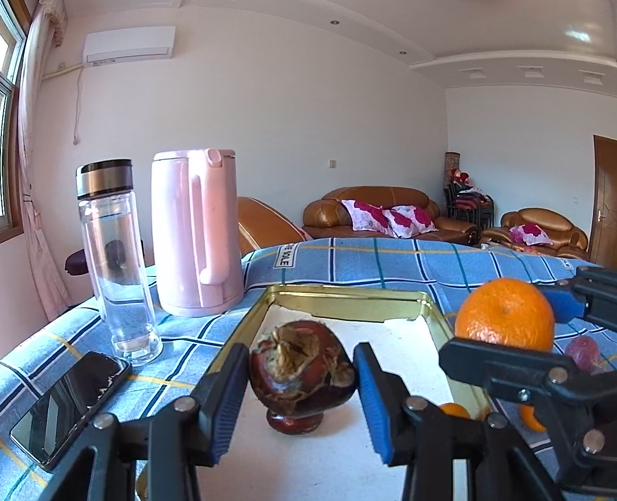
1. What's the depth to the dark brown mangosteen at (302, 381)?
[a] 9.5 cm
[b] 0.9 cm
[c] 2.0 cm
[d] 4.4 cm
[a]
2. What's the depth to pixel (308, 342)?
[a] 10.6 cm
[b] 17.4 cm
[a]
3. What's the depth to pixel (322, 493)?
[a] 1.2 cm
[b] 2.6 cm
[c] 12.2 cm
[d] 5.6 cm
[c]
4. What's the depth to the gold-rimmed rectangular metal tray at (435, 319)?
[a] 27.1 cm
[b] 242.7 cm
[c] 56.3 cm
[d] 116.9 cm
[a]
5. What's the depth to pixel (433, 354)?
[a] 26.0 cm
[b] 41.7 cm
[a]
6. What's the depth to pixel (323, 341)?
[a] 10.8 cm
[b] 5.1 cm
[a]
